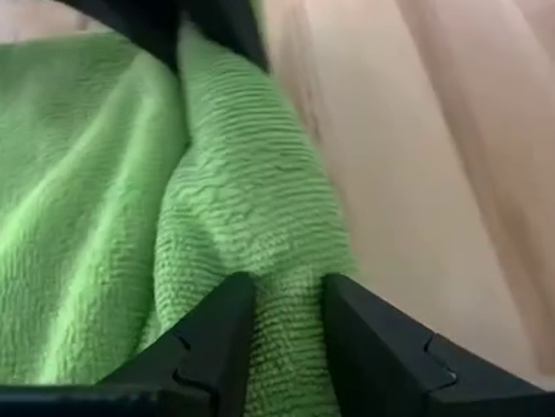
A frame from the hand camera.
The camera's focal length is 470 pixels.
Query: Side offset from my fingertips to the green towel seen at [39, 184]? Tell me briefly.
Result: 7.7 cm left, approximately.
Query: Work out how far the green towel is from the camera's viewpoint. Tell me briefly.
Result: Depth: 14.6 cm.
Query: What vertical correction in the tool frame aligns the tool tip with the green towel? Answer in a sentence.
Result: The green towel is 1.4 cm up.
